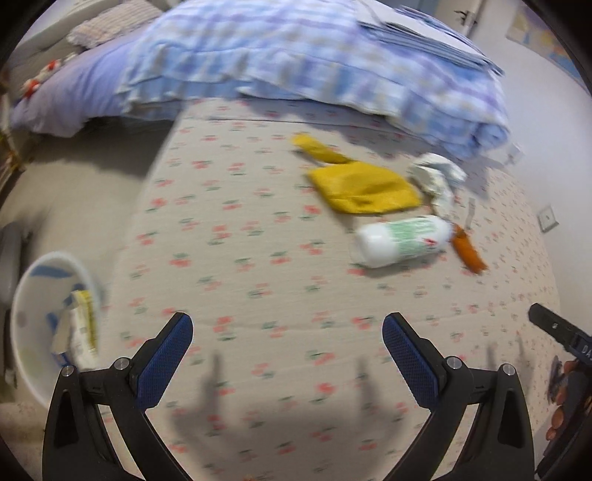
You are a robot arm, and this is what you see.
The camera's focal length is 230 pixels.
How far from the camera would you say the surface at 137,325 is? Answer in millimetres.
148 mm
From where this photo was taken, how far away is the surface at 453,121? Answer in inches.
9.0 in
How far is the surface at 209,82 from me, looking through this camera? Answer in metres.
0.258 m
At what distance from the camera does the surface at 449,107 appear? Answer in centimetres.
21.1 cm
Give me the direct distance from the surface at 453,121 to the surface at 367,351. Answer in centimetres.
33.1 cm
